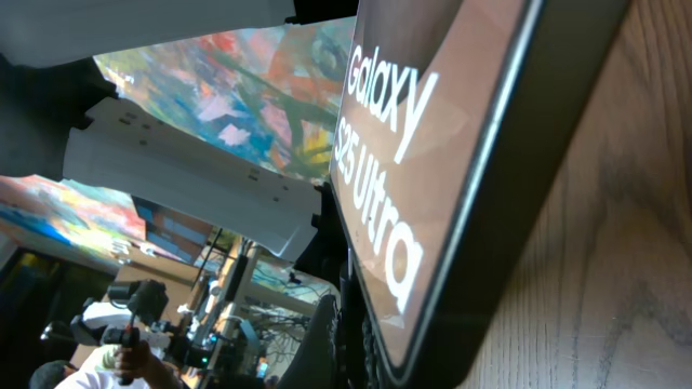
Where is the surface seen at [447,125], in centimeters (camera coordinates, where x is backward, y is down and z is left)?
(-4.5, -0.9, -1.3)

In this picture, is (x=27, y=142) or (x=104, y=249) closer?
(x=27, y=142)

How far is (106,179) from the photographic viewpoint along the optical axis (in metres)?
0.261

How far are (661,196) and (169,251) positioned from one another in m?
2.575

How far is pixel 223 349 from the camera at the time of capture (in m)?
1.540

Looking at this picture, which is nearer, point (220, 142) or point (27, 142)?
point (27, 142)

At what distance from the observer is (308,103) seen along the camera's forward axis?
3.471 ft

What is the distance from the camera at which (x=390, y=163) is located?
0.210ft

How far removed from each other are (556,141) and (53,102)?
0.298 m

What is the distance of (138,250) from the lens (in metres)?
2.640

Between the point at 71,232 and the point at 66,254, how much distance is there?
88.6 cm

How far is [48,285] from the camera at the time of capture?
3494 mm

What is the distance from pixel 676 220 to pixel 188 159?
0.338 metres

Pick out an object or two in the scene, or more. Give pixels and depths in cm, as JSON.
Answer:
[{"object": "phone", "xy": [433, 161], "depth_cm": 4.7}]

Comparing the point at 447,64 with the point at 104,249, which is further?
the point at 104,249

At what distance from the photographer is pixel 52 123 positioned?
0.765 feet

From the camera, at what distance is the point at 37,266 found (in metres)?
3.505

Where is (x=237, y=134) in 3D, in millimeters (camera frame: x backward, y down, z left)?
(-1281, -213, 386)
